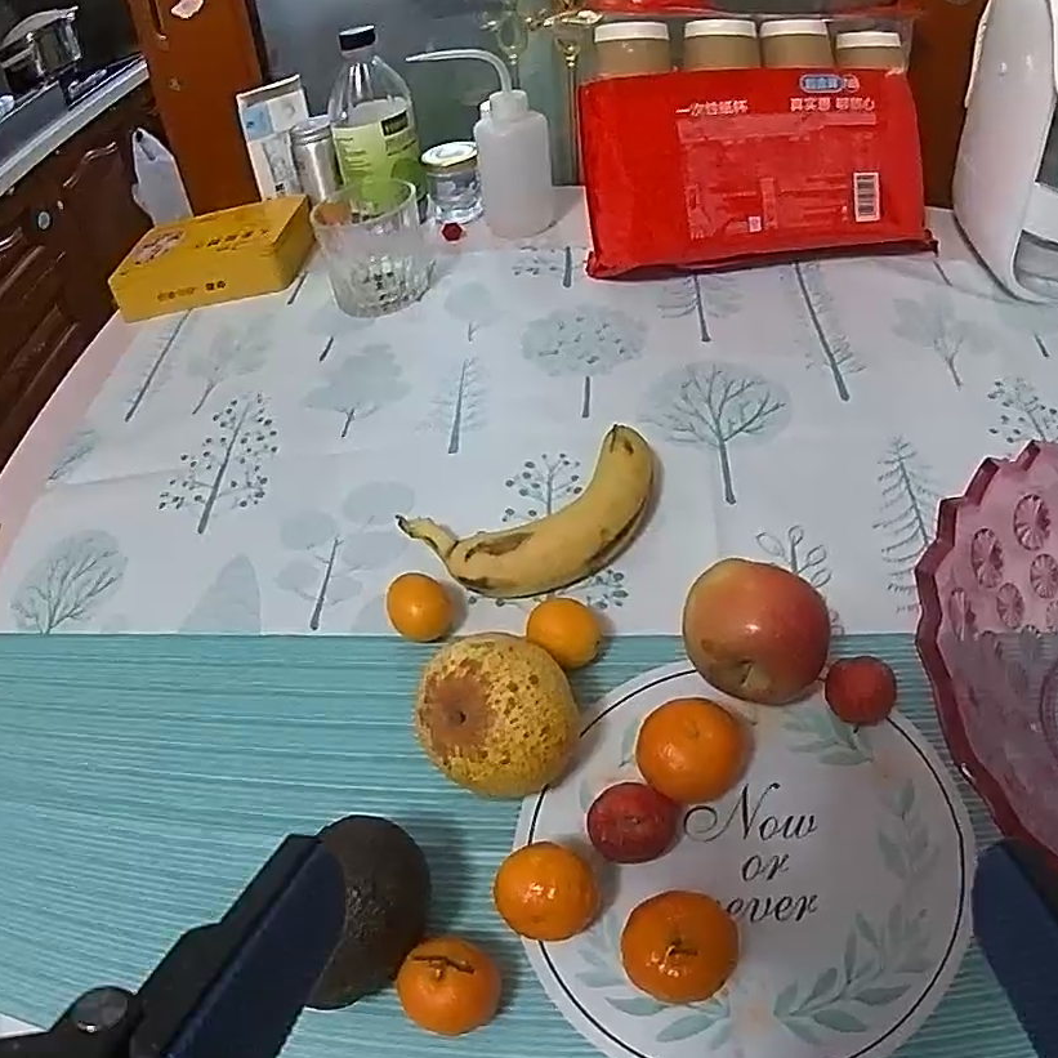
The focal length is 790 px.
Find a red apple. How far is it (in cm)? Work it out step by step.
Location: (758, 628)
Edge pixels: (683, 616), (827, 645)
Size in the image = √((827 - 683)² + (645 - 616)²) = 147 px
Physical size ≈ 6.4 cm
Distance from the camera = focal length × physical size / size in the image = 790 × 6.4 / 147 = 34.4 cm
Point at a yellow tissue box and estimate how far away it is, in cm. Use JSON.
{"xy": [242, 249], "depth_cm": 55.3}
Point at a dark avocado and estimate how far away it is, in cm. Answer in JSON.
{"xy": [379, 860], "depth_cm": 28.1}
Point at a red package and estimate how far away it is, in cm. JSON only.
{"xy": [701, 168], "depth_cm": 51.1}
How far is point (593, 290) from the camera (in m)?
0.567
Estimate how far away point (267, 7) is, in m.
0.513
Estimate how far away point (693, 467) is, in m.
0.461
